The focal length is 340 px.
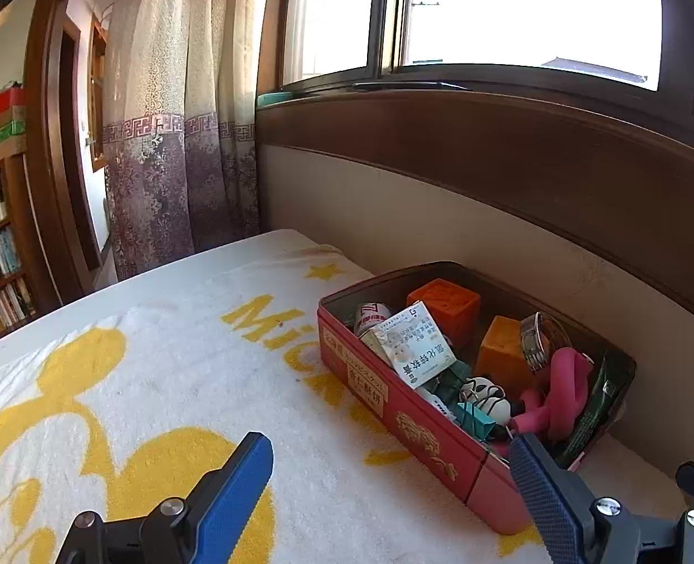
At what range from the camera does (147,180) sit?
69.2cm

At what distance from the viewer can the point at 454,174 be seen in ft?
1.134

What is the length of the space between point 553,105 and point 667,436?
0.301m

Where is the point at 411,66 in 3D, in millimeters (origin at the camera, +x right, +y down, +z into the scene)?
(100, -400, 530)

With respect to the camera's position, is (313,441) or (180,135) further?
(180,135)

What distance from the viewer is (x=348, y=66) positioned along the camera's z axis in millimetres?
647

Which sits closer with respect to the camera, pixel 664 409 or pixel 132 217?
pixel 664 409

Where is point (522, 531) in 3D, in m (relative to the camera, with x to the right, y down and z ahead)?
(0.105, 0.150, 0.148)

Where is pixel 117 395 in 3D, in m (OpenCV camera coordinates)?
(-0.241, 0.102, 0.282)

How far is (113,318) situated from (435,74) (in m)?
0.597

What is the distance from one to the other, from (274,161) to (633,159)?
83.8 centimetres

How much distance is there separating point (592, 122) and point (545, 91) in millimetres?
137

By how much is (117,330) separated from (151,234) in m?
0.435

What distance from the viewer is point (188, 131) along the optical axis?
77.5 cm

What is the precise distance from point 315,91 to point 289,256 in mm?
498

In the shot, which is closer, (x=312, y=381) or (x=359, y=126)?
(x=312, y=381)

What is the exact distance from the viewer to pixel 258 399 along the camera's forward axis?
27.6 cm

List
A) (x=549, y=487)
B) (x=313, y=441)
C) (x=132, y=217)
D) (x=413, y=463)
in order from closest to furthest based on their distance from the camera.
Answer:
(x=549, y=487) → (x=413, y=463) → (x=313, y=441) → (x=132, y=217)

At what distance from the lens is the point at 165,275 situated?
0.551 meters

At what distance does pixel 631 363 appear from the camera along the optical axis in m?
0.204

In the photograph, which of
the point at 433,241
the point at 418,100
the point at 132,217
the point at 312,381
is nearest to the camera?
the point at 312,381

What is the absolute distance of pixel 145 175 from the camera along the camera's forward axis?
685 mm

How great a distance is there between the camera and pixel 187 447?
22.9 centimetres
